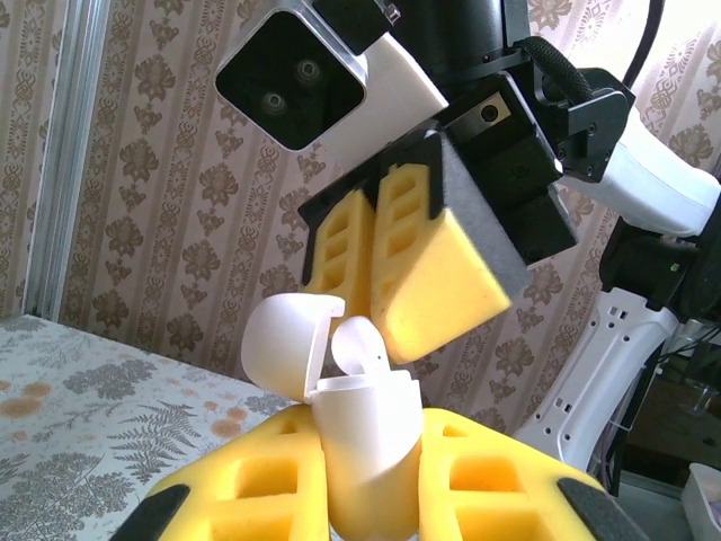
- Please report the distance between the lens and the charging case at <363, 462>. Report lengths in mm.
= 73
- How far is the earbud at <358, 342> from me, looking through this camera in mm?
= 105
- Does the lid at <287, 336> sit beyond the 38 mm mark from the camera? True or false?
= true
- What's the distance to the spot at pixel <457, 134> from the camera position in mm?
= 163
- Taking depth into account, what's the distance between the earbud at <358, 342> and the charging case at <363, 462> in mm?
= 35
